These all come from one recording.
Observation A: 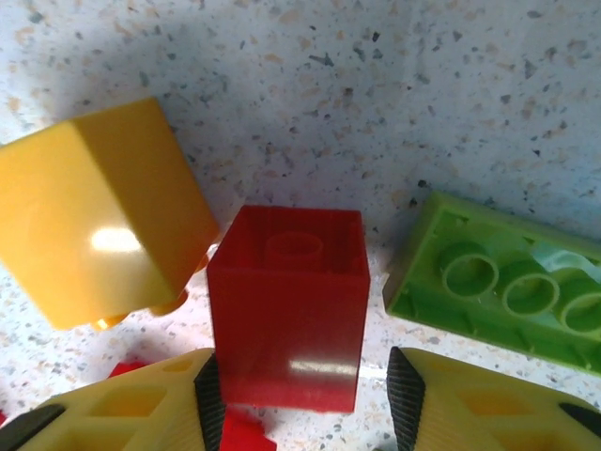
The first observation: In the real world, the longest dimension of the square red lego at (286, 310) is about 4.8cm.
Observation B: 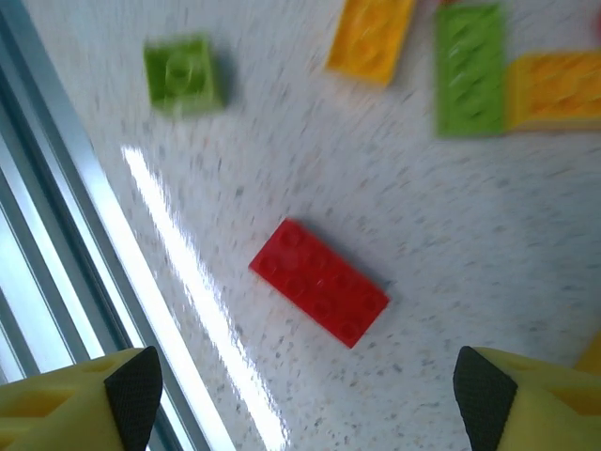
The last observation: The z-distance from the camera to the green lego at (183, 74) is 17.8cm.
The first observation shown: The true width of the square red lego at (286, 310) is 3.1cm.
